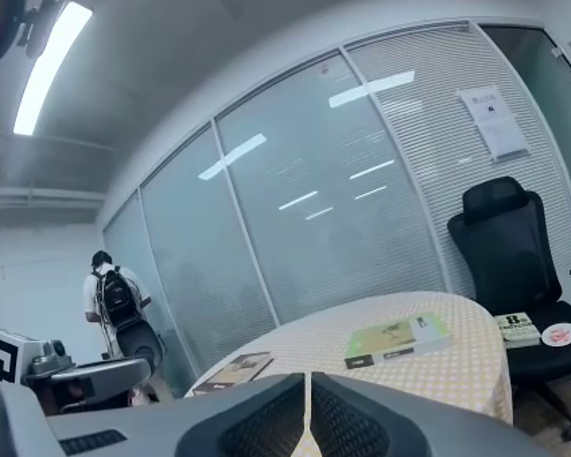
Query: I need to know if the brown book at x=232, y=372 is closer than 400 millimeters to the camera.
Result: no
Query: Is the spot at x=311, y=175 nearer the camera than the green book at x=399, y=339 is?
Result: no
Query: Estimate depth: the spot at x=430, y=271. Measure in mm. Tell me briefly.
Result: Along the camera's viewing axis, the spot at x=430, y=271 is 951 millimeters out.
Query: distance camera the spot at x=457, y=127
Measure in mm. Tell me briefly.
Result: In camera coordinates, the spot at x=457, y=127 has a depth of 940 millimeters.
